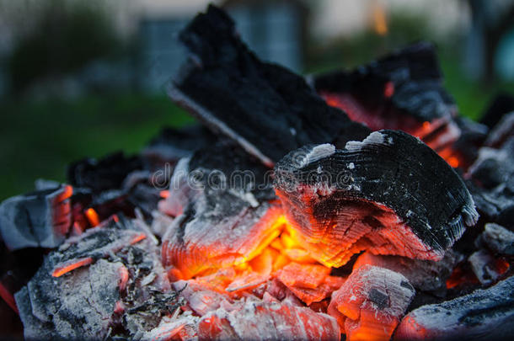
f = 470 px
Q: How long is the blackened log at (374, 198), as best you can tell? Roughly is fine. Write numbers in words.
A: One hundred millimetres
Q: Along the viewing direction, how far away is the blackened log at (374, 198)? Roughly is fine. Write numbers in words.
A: Two hundred thirty millimetres
